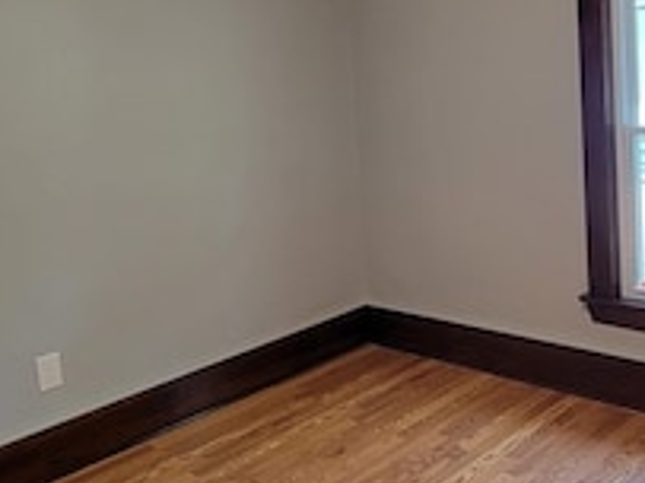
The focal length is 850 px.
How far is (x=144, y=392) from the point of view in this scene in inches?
137

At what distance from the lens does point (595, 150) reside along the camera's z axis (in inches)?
123

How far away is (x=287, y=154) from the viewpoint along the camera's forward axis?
12.6 ft

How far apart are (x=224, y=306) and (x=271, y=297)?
24 cm

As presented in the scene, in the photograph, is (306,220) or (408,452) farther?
(306,220)

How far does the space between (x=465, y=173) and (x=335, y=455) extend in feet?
4.21

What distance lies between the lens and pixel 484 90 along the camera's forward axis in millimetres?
3502

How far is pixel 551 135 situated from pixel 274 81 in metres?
1.22

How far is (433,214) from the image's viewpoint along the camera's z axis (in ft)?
12.6

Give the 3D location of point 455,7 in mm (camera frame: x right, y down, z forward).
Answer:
(575, -995, 3505)

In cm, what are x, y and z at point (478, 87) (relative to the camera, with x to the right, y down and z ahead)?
(67, -66, 352)

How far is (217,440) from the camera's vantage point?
3395 mm

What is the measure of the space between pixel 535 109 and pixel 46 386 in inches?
79.9

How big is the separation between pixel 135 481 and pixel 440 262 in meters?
1.49

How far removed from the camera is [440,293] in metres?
3.89

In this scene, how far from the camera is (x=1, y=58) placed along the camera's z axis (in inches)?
118

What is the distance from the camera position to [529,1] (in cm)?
323

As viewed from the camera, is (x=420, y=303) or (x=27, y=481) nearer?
(x=27, y=481)

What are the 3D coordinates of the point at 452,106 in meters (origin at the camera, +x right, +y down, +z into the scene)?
(0.58, -0.59, 3.63)

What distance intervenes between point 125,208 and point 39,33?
2.26 feet

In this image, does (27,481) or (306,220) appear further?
(306,220)
